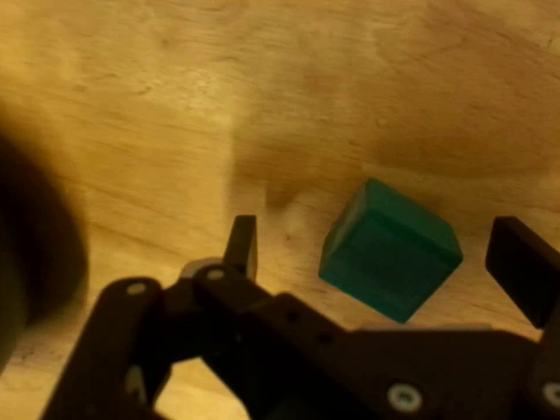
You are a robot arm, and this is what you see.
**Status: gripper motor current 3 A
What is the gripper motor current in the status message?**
3 A

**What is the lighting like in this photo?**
Warm, yellowish and fairly dim

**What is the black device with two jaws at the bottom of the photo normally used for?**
It is used for gripping and picking things up.

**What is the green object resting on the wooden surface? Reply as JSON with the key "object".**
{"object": "block"}

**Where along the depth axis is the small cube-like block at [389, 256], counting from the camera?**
~15.0 cm

